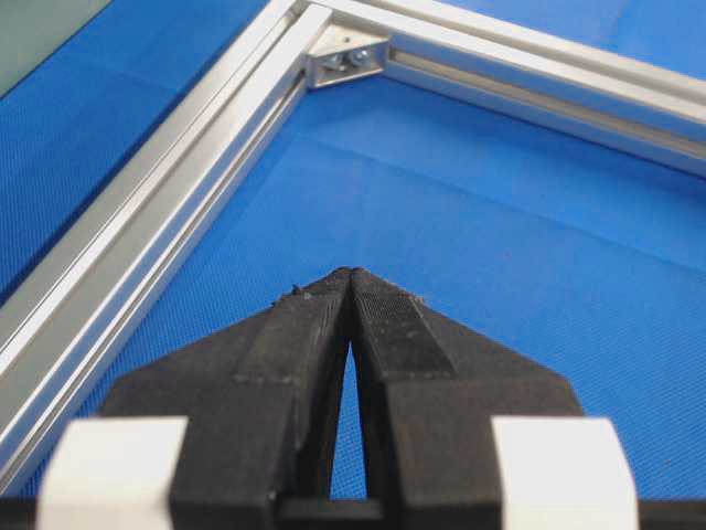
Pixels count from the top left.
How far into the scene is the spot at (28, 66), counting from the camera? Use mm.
334 mm.

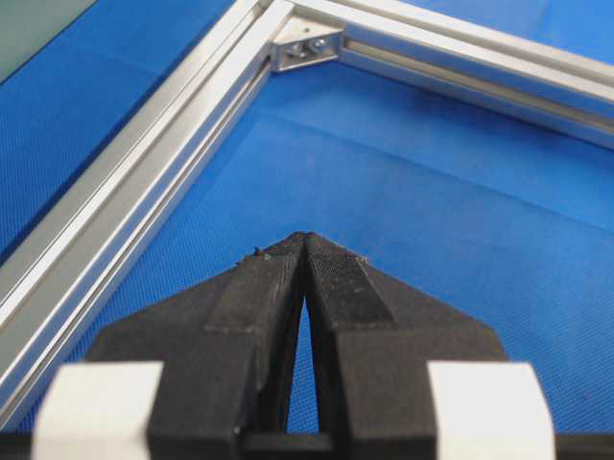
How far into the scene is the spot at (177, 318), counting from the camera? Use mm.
82 mm.

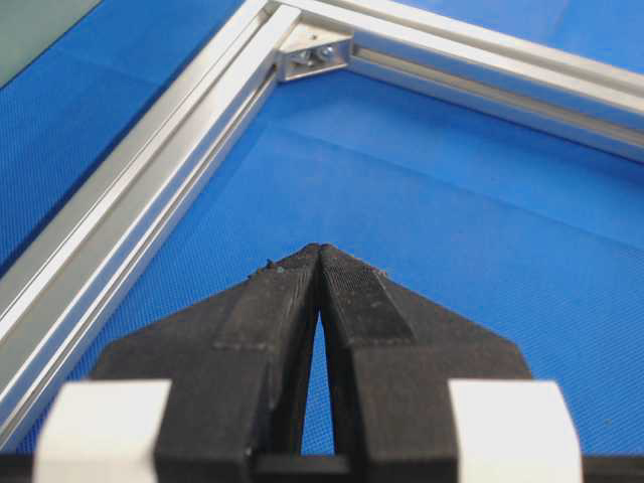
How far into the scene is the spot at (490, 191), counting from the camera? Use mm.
297 mm.

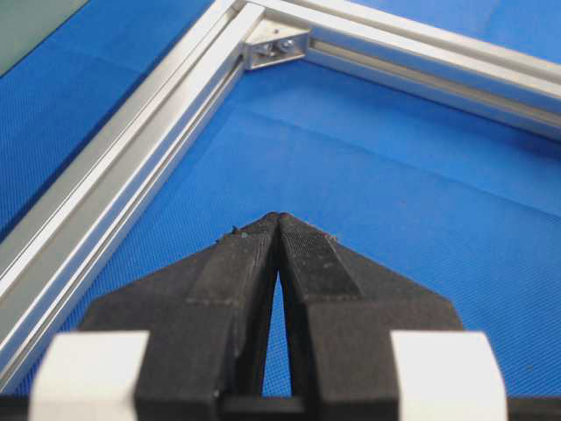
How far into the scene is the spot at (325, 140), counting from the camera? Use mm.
304 mm.

